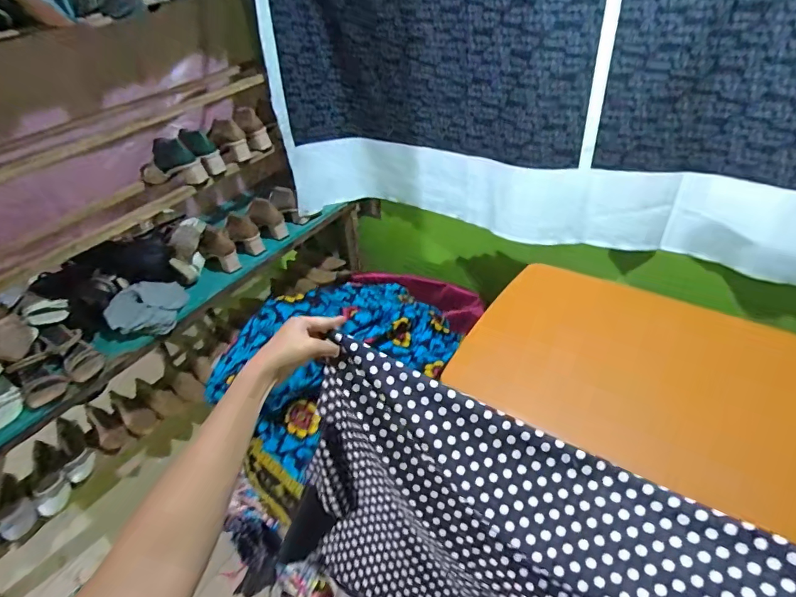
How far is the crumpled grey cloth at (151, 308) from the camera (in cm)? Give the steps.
Edges: (106, 307), (182, 308)
True span: about 20.9 cm
Span in the image = sqrt((182 - 106)^2 + (308 - 307)^2) = 76 px
Focal length: about 440 px
Distance = focal length * true span / span in the image = 440 * 20.9 / 76 = 121.0 cm
